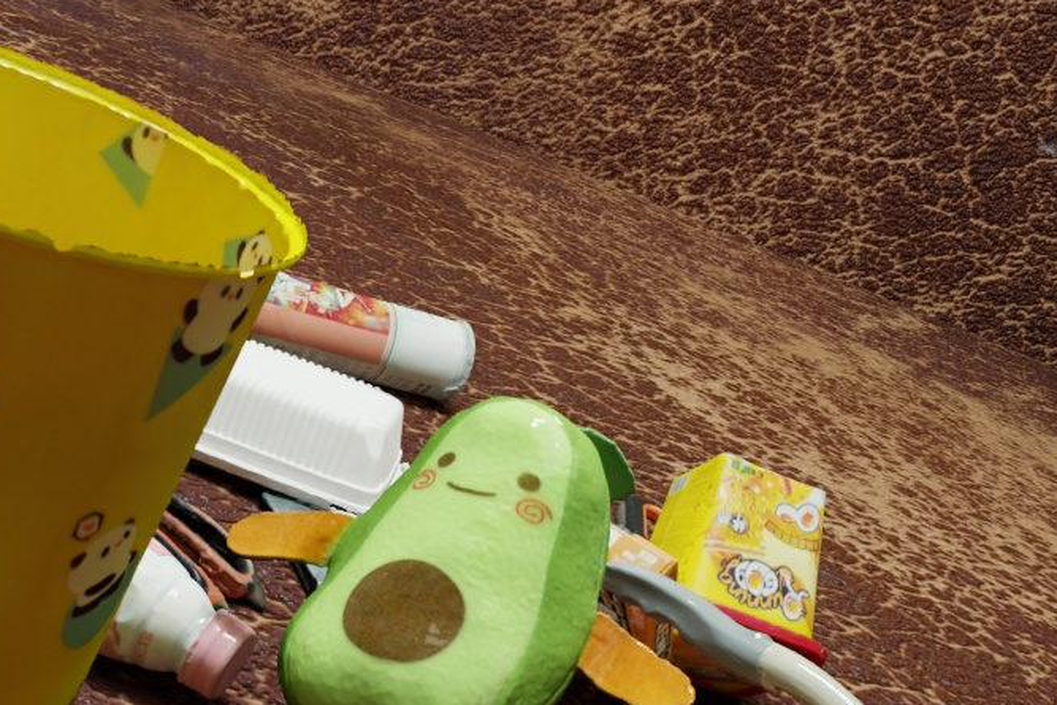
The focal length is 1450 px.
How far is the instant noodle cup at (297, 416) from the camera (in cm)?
97.5
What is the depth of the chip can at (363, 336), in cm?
118.1
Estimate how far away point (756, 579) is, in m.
0.85
